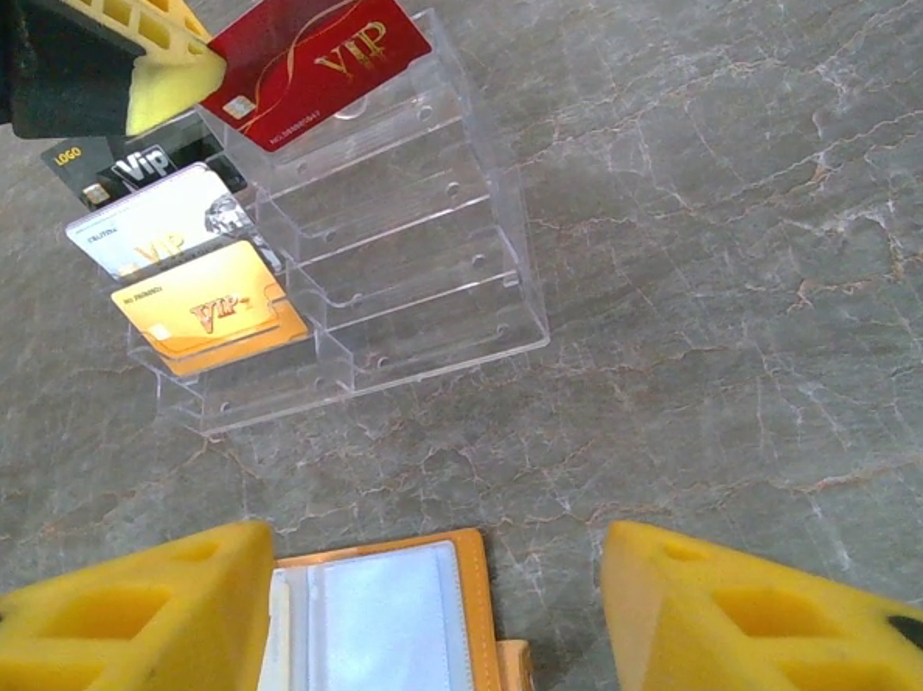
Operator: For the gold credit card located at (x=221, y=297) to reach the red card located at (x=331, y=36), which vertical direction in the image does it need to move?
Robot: up
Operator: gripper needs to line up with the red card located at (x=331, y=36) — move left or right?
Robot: left
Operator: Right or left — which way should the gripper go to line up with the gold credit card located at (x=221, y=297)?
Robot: left
